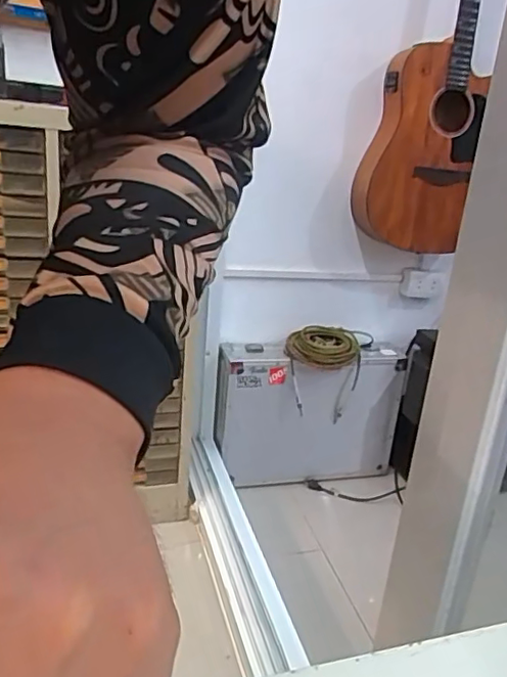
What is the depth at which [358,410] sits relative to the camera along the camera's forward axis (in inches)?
66.66

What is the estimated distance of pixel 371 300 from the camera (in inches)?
64.51

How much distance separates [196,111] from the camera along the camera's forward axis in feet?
1.105

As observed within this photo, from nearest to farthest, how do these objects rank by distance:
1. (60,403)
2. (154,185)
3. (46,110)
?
1. (60,403)
2. (154,185)
3. (46,110)

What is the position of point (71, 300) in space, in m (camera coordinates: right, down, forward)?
(-0.076, -0.016, 0.255)

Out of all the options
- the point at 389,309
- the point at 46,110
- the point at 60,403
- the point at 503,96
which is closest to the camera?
the point at 60,403

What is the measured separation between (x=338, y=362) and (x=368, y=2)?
0.917 m

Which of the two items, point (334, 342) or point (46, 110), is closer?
point (46, 110)

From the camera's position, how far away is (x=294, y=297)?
5.392ft

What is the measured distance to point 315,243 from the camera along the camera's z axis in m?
1.640

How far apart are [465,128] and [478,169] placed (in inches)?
44.03

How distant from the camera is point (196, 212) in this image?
326mm

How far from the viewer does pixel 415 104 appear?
146.0 cm

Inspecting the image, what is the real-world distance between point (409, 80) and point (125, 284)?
1410mm

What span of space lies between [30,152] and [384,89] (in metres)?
0.902

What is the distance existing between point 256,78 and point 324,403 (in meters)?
1.342

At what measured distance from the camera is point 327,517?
163.1 cm

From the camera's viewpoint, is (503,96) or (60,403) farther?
(503,96)

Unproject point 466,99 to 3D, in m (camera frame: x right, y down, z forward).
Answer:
(0.538, -0.601, 1.467)

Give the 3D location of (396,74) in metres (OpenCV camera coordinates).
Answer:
(0.357, -0.658, 1.465)

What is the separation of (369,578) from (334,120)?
1224mm

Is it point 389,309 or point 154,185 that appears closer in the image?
point 154,185

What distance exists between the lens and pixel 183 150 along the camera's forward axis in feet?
1.121
